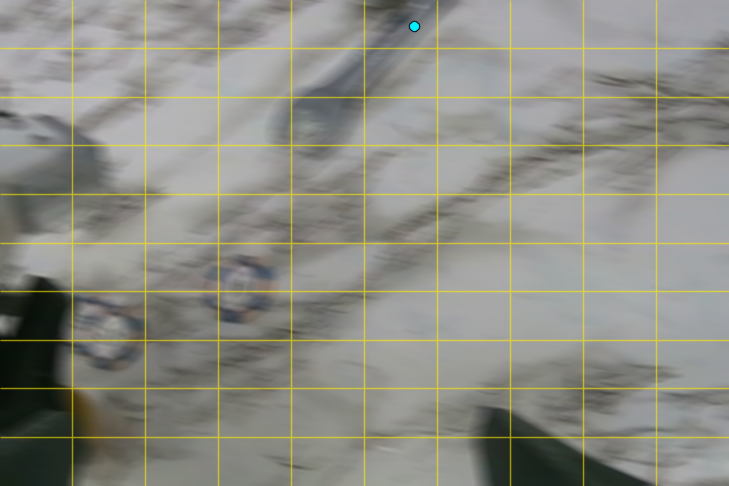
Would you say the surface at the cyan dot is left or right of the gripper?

Right

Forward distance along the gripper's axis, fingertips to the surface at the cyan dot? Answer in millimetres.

306 millimeters

